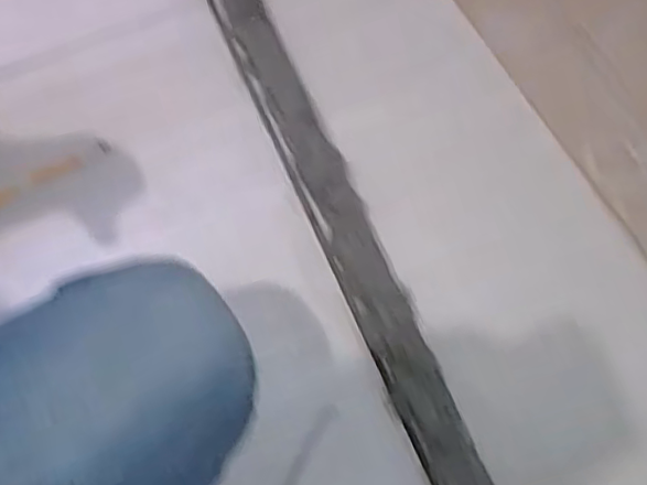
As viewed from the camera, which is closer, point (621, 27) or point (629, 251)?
point (629, 251)

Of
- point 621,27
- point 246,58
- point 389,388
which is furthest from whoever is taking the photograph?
point 621,27

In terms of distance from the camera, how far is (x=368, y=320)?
0.64m

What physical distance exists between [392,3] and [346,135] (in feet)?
0.54

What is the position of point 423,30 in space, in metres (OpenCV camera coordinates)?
(0.108, -0.231, 0.737)

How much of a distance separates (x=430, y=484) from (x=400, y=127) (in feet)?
1.18

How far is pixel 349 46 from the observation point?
72.6 cm

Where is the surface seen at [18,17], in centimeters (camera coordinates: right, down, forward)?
(-34.7, -25.5, 74.0)

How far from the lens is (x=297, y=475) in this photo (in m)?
0.64

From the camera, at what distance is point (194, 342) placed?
0.39 meters

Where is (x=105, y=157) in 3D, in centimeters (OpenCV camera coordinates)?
(-23.5, -9.2, 70.6)

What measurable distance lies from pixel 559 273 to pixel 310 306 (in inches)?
10.36

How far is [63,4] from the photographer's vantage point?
74.3 cm

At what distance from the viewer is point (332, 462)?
63.6cm

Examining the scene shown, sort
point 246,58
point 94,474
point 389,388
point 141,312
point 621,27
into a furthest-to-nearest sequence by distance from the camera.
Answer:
point 621,27 > point 246,58 > point 389,388 > point 141,312 > point 94,474

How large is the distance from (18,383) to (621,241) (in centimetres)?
59.8

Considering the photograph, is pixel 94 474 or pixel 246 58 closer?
pixel 94 474

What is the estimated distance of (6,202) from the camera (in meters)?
0.67

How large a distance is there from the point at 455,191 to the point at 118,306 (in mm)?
423

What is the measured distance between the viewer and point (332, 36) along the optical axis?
2.379ft

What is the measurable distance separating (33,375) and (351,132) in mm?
443

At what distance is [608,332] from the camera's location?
70.0 centimetres
